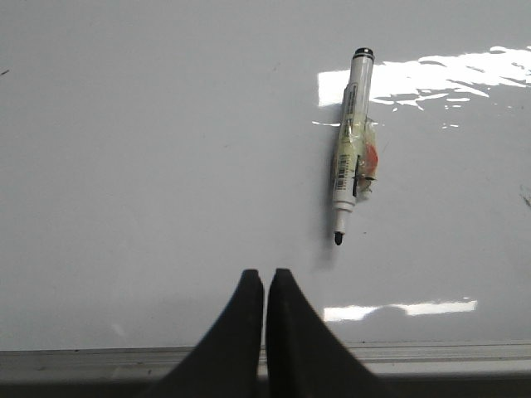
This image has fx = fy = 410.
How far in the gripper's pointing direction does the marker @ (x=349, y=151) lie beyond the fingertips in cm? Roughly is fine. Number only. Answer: 15
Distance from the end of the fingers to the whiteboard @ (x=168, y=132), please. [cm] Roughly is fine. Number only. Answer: 21
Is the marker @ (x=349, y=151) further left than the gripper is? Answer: No.
